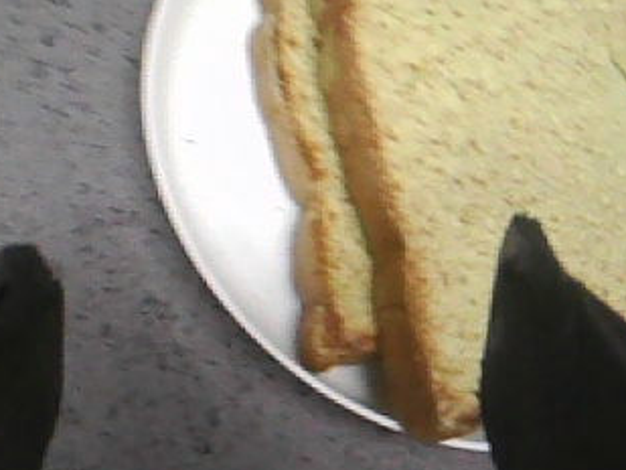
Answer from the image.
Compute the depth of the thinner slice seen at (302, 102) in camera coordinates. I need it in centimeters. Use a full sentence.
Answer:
The z-distance from the camera to the thinner slice seen at (302, 102) is 25.8 centimeters.
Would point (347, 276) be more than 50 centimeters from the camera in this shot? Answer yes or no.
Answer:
no
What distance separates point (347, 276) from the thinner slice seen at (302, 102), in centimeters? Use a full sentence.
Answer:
The actual distance between point (347, 276) and the thinner slice seen at (302, 102) is close to 4.7 centimeters.
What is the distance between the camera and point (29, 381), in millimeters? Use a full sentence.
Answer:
The estimated depth of point (29, 381) from the camera is 109 millimeters.
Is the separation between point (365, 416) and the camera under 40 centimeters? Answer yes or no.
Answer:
yes
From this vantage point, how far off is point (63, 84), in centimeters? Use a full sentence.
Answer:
The estimated depth of point (63, 84) from the camera is 26.6 centimeters.
